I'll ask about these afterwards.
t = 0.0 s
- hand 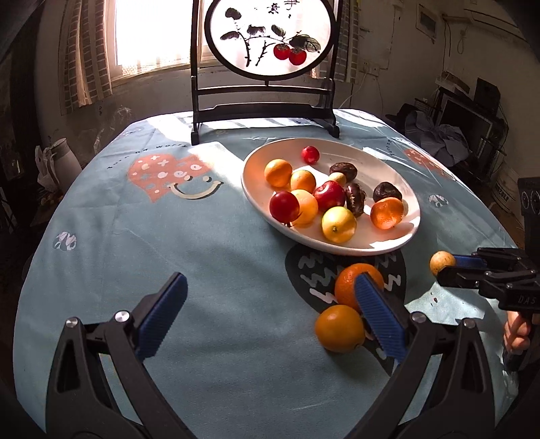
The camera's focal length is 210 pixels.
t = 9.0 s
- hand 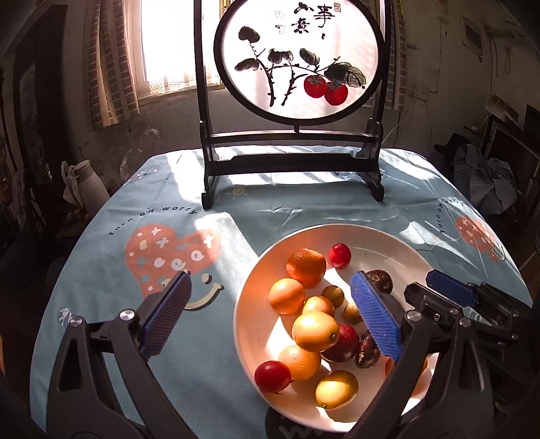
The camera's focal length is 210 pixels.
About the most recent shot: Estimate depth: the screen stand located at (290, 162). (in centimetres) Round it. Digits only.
41
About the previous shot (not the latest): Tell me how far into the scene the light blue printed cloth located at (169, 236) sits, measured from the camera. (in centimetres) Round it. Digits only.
21
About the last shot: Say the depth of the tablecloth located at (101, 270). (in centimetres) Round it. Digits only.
23
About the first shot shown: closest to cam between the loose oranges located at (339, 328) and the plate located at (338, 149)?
loose oranges
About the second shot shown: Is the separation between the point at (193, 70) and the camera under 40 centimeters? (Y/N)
N
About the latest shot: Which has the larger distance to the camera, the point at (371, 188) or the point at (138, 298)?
point at (371, 188)
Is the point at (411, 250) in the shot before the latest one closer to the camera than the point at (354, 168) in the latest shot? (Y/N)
Y
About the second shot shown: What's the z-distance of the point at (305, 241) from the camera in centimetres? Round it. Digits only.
27
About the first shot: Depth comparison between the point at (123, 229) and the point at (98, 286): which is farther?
point at (123, 229)
